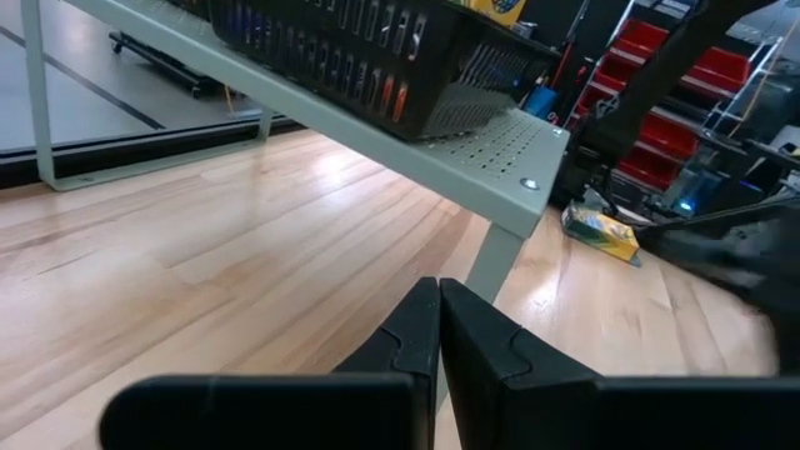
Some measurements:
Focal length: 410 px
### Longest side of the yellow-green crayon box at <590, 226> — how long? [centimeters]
Approx. 10.7 cm

